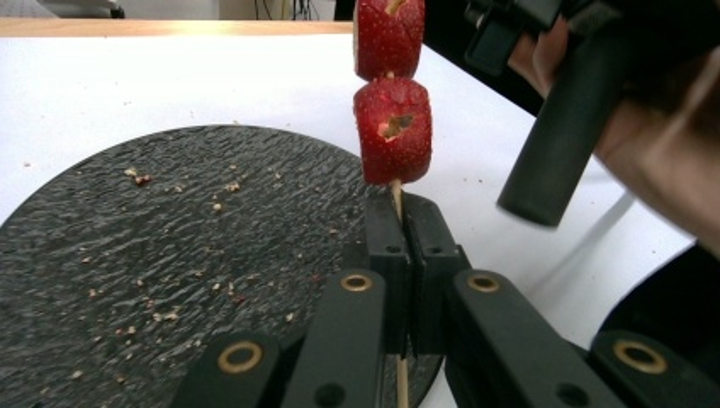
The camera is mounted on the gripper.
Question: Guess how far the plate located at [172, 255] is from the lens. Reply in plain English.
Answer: The depth at the plate located at [172, 255] is 0.182 metres.

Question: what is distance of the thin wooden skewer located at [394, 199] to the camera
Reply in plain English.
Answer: The photo places the thin wooden skewer located at [394, 199] at a depth of 0.107 metres.

